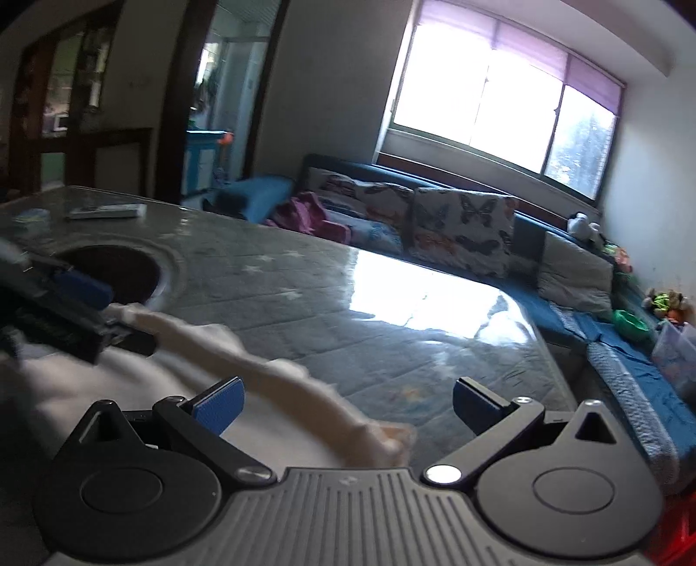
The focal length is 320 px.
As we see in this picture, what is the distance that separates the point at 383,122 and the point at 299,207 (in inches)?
32.98

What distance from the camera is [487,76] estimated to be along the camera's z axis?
6.559 feet

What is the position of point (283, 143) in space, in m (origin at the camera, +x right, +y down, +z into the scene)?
(-0.409, -1.002, 1.845)

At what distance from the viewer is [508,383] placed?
12.46 inches

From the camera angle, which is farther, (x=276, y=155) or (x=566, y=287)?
(x=276, y=155)

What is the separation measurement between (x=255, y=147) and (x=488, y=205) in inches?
58.21

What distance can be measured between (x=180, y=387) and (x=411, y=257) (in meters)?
1.54

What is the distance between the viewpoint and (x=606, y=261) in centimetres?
164.9

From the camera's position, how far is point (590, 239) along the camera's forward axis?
1707mm

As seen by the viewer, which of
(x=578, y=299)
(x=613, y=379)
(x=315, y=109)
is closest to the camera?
(x=613, y=379)

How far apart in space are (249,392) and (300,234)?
0.40m

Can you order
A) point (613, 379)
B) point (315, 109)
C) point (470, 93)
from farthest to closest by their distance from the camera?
point (470, 93) > point (315, 109) > point (613, 379)

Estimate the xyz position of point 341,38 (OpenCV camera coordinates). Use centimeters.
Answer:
(-4.3, -161.8, 151.1)

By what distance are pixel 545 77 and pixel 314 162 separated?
84.77 inches

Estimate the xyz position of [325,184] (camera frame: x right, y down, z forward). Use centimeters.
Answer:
(-12.8, -64.7, 171.2)

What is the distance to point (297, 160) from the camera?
1.88m

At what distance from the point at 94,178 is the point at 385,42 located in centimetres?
249.5

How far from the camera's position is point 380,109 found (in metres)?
1.72

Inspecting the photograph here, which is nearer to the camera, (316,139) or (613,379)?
(613,379)

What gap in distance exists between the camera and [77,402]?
154 mm

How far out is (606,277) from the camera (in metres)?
1.60

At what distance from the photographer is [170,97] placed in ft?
5.65

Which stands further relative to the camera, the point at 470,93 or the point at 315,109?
the point at 470,93
